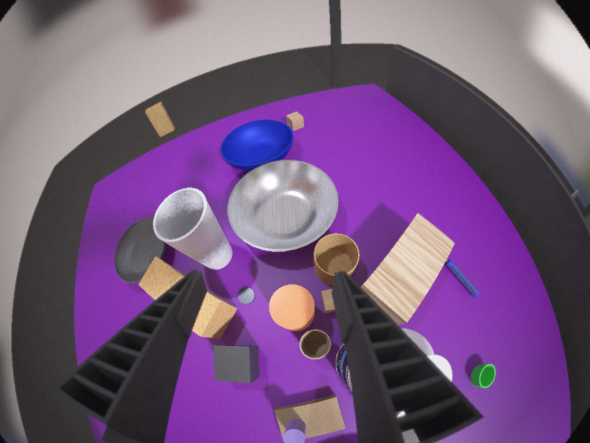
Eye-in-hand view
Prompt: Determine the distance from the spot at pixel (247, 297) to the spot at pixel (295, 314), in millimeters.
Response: 96 mm

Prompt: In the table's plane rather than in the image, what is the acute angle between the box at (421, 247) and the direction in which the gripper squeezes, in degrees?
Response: 43°

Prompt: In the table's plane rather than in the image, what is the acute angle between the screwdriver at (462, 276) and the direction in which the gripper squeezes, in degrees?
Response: 53°

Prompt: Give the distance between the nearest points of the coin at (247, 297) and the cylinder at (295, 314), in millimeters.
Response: 36 mm

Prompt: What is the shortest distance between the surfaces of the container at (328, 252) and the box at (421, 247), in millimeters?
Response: 19 mm

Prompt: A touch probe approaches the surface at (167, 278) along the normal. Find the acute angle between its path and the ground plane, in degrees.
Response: 90°

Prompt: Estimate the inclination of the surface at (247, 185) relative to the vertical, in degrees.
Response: 31°

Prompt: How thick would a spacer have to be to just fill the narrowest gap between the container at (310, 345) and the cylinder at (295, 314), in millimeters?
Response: 7 mm

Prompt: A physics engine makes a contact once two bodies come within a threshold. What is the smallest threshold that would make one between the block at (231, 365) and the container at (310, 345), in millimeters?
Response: 54 mm

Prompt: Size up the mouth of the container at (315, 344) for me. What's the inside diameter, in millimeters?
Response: 28 mm

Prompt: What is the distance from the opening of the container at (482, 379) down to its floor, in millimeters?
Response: 18 mm

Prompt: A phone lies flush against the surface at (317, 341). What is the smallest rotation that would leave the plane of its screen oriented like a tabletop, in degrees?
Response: 0°

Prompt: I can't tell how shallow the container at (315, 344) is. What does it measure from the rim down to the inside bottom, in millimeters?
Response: 44 mm

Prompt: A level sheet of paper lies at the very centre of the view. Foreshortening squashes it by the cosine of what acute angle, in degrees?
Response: 31°

